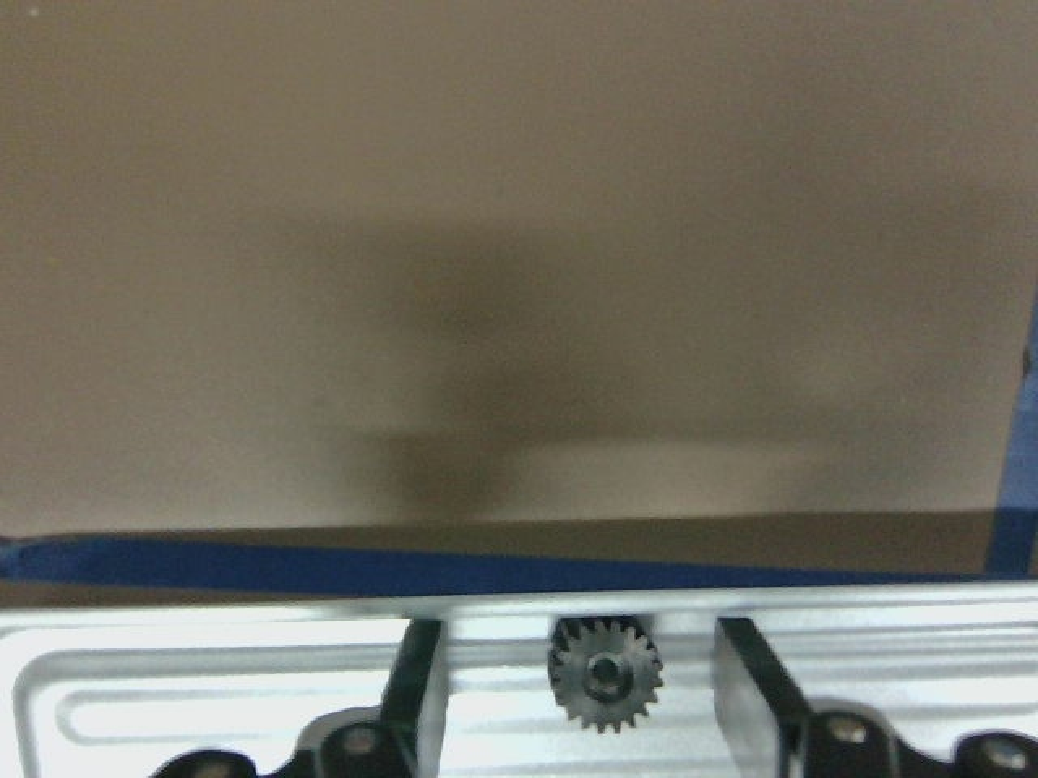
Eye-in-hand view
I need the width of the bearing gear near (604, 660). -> 2.1 centimeters.
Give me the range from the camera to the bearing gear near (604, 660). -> 14.4 centimeters.
